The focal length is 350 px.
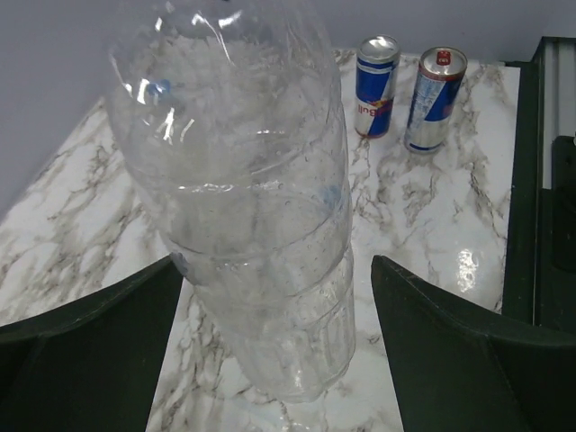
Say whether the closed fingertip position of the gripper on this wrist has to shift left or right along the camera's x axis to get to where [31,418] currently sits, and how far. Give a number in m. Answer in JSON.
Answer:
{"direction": "left", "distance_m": 0.044}

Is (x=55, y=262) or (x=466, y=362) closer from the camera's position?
(x=466, y=362)

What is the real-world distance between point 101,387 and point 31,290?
492 millimetres

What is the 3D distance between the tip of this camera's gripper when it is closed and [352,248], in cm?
30.3

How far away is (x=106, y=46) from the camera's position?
0.66 meters

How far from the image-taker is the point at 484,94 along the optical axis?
539 millimetres

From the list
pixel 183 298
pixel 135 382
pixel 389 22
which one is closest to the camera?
pixel 135 382

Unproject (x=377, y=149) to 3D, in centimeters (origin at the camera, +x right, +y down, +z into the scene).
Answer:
(12.7, -10.3, 51.3)

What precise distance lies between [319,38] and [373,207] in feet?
1.17

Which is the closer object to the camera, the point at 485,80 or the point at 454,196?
the point at 454,196

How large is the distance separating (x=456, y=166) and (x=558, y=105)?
0.19 metres

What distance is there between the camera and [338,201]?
0.47 m

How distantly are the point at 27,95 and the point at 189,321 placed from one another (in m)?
0.45

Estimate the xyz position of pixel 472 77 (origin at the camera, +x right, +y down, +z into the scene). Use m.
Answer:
(0.292, -0.229, 0.561)

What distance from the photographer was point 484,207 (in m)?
0.45

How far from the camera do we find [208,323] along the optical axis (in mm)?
417

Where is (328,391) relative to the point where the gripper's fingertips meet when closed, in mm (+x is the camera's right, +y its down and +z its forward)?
(46, 160, 215)

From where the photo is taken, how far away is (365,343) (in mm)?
383

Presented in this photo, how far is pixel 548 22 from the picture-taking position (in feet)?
1.80

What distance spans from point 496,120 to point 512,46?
0.18 metres

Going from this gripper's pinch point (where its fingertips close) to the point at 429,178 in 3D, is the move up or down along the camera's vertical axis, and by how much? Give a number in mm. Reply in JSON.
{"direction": "up", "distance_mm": 75}

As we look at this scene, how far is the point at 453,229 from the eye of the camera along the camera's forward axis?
435 mm

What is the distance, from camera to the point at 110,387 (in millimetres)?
93

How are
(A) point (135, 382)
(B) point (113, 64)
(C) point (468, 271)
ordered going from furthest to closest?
(B) point (113, 64) → (C) point (468, 271) → (A) point (135, 382)

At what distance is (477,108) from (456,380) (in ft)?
1.82

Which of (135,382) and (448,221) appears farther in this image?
(448,221)

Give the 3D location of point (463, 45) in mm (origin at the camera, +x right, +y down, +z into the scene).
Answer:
(304, -306, 611)
